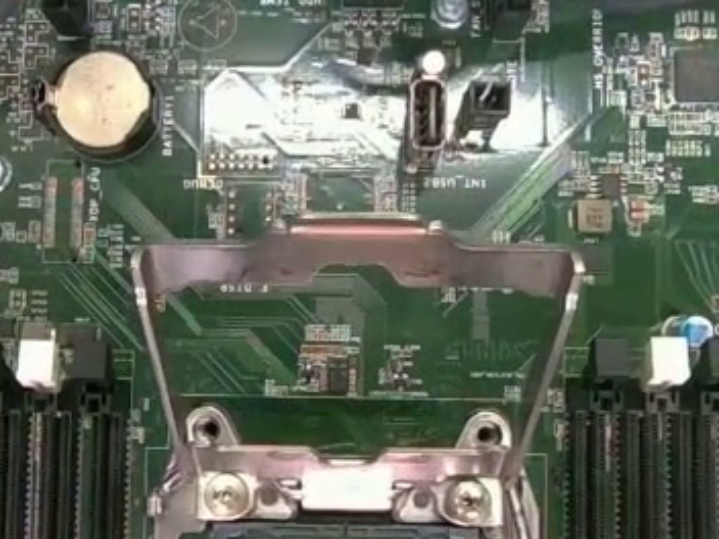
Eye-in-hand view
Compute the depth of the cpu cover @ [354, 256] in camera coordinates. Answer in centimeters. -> It's 16.5 centimeters away.
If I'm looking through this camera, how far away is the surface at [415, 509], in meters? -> Around 0.155 meters.
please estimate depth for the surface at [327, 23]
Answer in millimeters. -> About 173 millimeters from the camera.
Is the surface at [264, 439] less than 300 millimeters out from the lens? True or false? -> true
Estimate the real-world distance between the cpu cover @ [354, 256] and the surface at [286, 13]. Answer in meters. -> 0.053 meters or so.
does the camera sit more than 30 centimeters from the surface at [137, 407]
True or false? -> false
